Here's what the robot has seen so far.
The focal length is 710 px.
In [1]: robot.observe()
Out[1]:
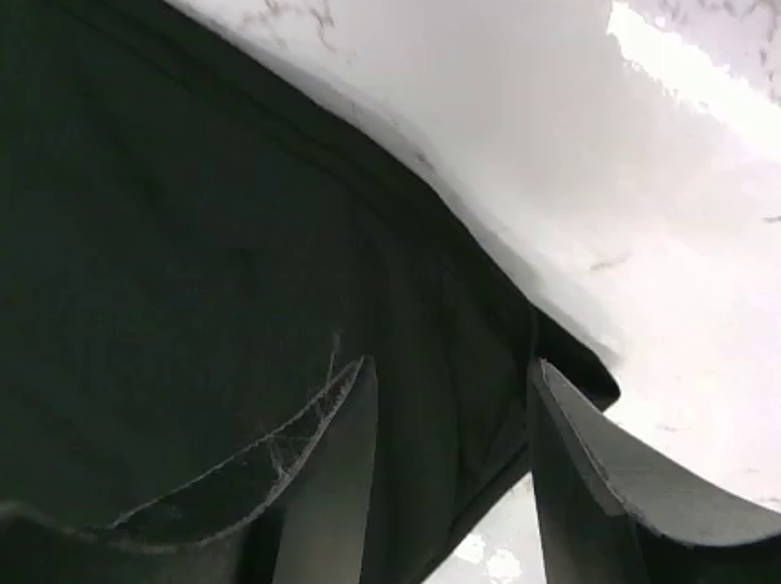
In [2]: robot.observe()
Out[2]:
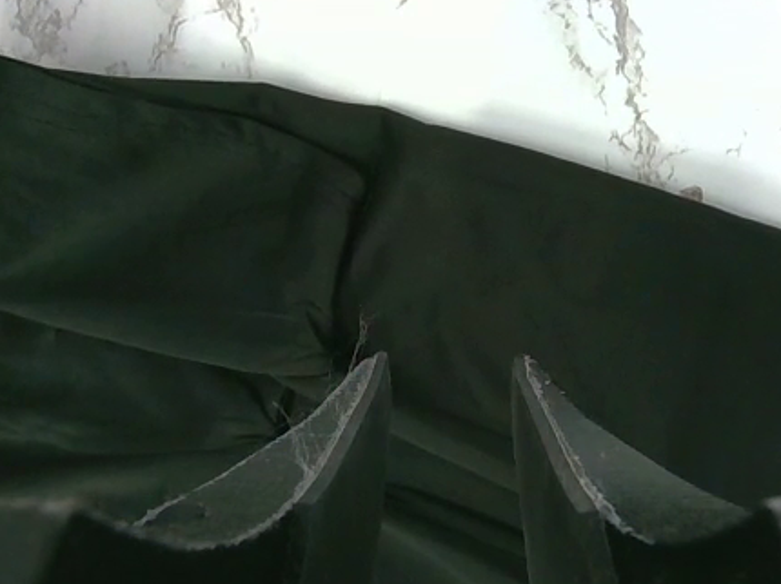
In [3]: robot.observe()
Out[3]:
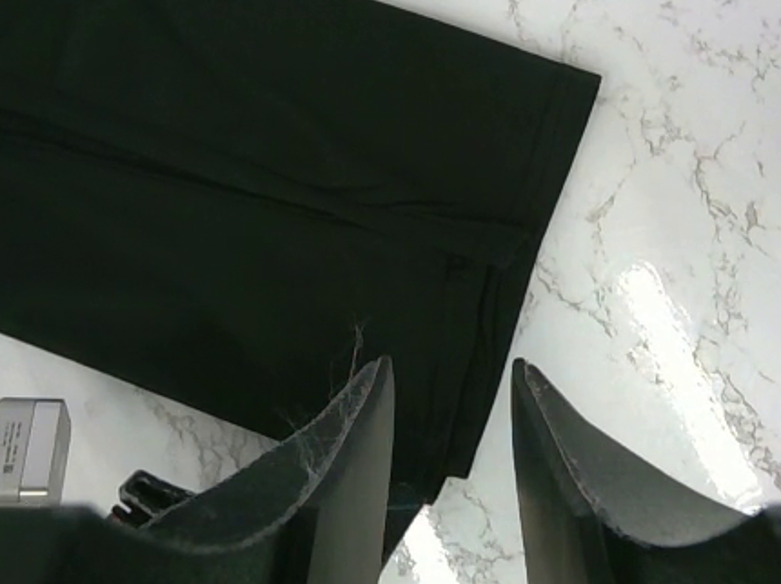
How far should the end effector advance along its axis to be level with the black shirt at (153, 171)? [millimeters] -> roughly 197 mm
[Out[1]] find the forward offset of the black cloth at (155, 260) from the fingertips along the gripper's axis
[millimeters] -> roughly 53 mm
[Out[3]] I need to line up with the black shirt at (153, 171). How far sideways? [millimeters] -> 152 mm left
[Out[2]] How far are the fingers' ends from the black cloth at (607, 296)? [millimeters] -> roughly 90 mm
